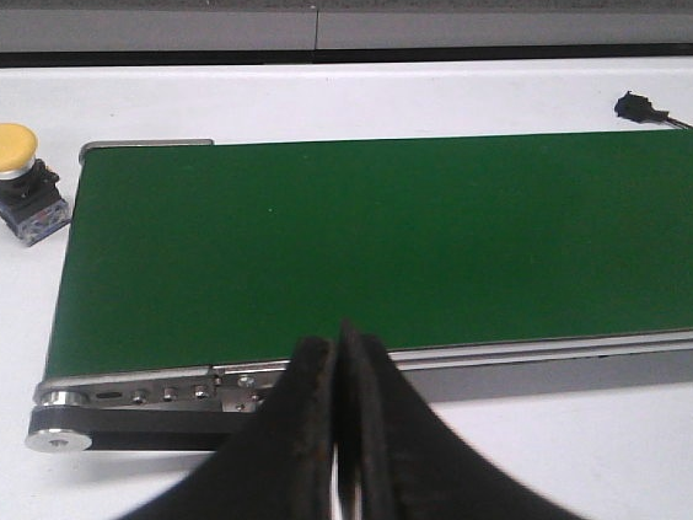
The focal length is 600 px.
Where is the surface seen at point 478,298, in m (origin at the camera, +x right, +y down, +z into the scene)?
(0.071, 0.020, 0.325)

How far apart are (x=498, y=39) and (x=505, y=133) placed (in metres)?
0.107

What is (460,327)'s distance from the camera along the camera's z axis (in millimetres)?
313

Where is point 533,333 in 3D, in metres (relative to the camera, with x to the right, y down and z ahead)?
(0.096, 0.038, 0.315)

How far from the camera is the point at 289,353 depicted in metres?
0.297

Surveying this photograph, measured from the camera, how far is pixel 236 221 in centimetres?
34.0

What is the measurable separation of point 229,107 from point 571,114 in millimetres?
292

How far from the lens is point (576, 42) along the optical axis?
0.566 meters

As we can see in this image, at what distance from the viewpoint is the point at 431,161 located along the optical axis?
380 millimetres

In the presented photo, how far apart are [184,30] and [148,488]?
0.359m

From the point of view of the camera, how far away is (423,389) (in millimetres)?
348

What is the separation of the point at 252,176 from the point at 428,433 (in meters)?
0.296

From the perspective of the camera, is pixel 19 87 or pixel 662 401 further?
pixel 19 87

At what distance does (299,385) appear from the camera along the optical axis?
0.097 m

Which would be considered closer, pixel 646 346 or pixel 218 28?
pixel 646 346

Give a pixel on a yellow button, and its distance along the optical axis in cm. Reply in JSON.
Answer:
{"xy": [9, 173], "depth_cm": 35.2}

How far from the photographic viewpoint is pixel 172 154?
365 millimetres

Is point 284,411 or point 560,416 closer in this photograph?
point 284,411
